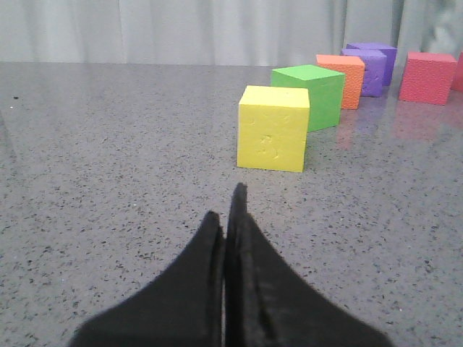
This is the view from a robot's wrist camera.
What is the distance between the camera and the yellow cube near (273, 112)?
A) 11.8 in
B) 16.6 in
A) 11.8 in
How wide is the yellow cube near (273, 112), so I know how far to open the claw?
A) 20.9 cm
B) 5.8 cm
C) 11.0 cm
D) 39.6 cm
B) 5.8 cm
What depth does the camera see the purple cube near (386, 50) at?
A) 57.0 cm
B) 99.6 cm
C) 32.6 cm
A) 57.0 cm
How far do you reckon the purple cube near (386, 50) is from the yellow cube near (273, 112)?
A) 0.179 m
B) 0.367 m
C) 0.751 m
B) 0.367 m
